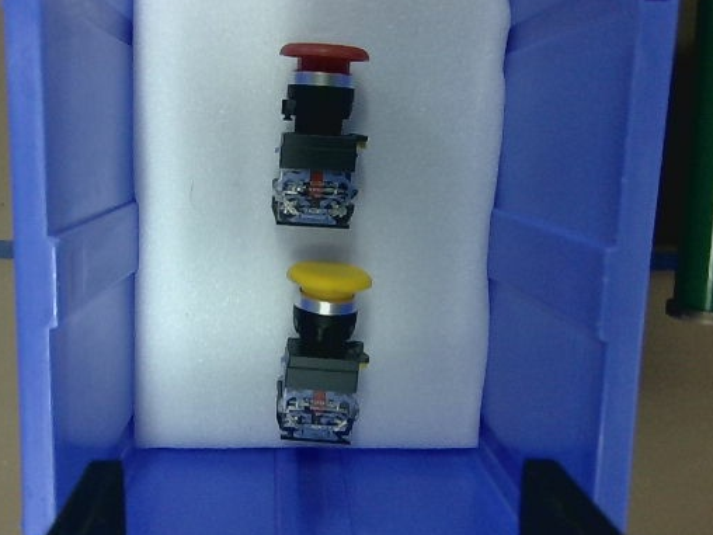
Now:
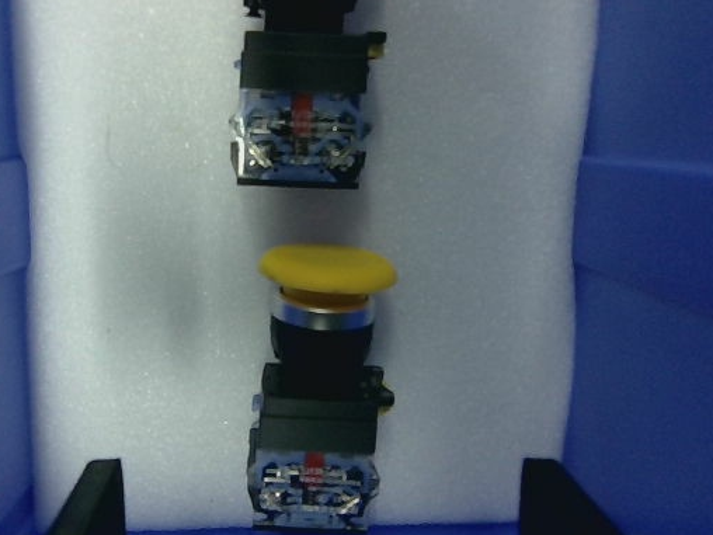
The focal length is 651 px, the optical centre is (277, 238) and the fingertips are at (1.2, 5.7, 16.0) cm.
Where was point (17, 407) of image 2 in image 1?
[128, 363]
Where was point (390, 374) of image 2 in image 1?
[369, 346]
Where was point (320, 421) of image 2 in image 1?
[323, 371]
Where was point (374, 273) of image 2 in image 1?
[358, 280]
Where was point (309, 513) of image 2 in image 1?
[315, 430]
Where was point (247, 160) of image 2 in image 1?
[282, 210]
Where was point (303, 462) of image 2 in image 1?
[312, 397]
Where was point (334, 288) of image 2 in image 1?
[333, 289]
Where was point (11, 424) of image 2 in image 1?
[123, 375]
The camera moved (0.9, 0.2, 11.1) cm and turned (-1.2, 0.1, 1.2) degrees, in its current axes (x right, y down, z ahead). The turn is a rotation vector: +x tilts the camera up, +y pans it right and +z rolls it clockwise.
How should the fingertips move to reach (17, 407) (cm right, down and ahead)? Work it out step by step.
Same point in image 1: (128, 363)
Lens distortion: small
Corrected for the turn = (128, 363) rotated by (1.2, -0.1, -1.2) degrees = (130, 352)
Shift in x = 130 - 17 = 113 px
Pixels from centre = 130 - 277 = -147 px
Depth = (focal length * move right - pixels from centre * move ahead) / shift = (651 * 0.9 - (-147) * 11.1) / 113 = (585.9 - (-1631.7)) / 113 = 2217.6 / 113 = 19.6 cm
Right of the camera = (x - centre x) * depth / focal length = (17 - 277) * 19.6 / 651 = -7.8 cm
Down from the camera = (y - centre y) * depth / focal length = (407 - 238) * 19.6 / 651 = 5.1 cm
Offset = (right, down, depth) - fingertips = (-7.8, 5.1, 19.6) - (1.2, 5.7, 16.0) = (-9.0, -0.6, 3.6) cm
Between the fingers? no
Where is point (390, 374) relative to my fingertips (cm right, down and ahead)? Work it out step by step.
Same point in image 1: (369, 346)
Lens distortion: small
Corrected for the turn = (369, 346) rotated by (1.2, -0.1, -1.2) degrees = (370, 330)
Shift in y = 330 - 374 = -44 px
Pixels from centre = 330 - 238 = 92 px
Depth = (focal length * move down - pixels from centre * move ahead) / shift = (651 * 0.2 - 92 * 11.1) / (-44) = (130.2 - 1021.2) / (-44) = -891 / (-44) = 20.2 cm
Right of the camera = (x - centre x) * depth / focal length = (390 - 277) * 20.2 / 651 = 3.5 cm
Down from the camera = (y - centre y) * depth / focal length = (374 - 238) * 20.2 / 651 = 4.2 cm
Offset = (right, down, depth) - fingertips = (3.5, 4.2, 20.2) - (1.2, 5.7, 16.0) = (2.3, -1.5, 4.2) cm
Between the fingers? no
